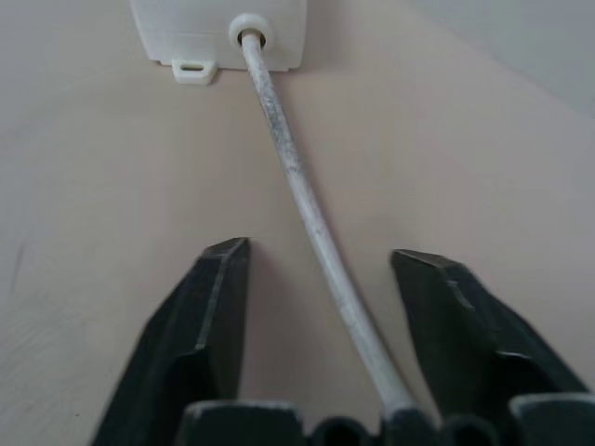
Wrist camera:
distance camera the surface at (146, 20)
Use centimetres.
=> 12.0 cm from the camera.
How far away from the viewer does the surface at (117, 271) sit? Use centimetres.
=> Around 11.0 cm.
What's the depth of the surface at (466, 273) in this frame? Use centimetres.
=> Maybe 7.5 cm.
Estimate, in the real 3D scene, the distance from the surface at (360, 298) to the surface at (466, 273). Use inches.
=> It comes to 1.2 in.
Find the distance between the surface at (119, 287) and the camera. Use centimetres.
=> Approximately 10.8 cm.
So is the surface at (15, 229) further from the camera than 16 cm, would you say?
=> No.
